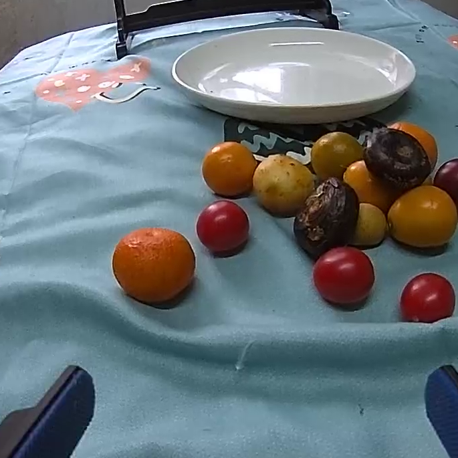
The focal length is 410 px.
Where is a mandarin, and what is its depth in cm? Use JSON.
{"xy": [152, 264], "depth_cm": 20.3}
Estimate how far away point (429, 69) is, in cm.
44.1
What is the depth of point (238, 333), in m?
0.188
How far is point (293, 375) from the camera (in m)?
0.181
